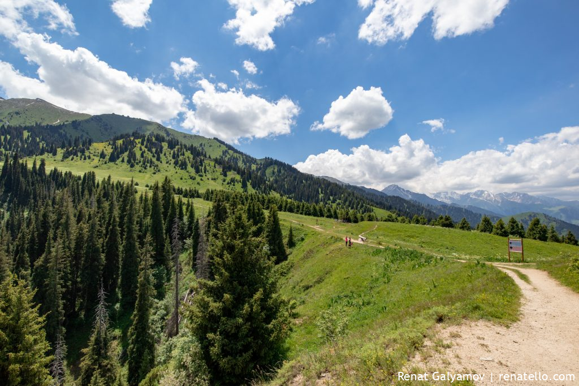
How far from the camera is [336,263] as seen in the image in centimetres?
3422

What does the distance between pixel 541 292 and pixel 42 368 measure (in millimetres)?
40594

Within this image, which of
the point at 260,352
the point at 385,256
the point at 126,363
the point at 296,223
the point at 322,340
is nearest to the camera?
the point at 260,352

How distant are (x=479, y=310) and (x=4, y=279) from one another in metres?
75.6

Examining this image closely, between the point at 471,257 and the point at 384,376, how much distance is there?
95.4 ft

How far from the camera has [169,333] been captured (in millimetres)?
38438

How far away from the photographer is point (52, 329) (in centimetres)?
4506

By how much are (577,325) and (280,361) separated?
1584cm

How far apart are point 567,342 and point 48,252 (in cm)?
8150

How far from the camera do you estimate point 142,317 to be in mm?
33969

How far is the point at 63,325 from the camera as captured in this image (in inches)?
2093

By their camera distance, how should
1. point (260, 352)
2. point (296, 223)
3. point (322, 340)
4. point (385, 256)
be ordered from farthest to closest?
point (296, 223), point (385, 256), point (322, 340), point (260, 352)

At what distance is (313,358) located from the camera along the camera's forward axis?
12.1 meters

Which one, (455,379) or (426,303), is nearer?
(455,379)

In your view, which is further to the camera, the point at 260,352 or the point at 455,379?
the point at 260,352

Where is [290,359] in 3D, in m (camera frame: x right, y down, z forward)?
(0.06, 11.23, 15.77)

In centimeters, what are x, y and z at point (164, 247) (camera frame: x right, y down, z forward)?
(-3623, 1569, 6775)

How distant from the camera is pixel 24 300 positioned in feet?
70.0

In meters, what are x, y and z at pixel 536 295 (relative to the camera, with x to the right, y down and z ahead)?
(15.53, 6.42, 14.67)

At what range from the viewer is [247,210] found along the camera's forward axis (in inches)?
2512

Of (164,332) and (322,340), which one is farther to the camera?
(164,332)

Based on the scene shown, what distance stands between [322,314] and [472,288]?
39.8 feet

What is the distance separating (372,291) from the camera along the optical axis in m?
23.5
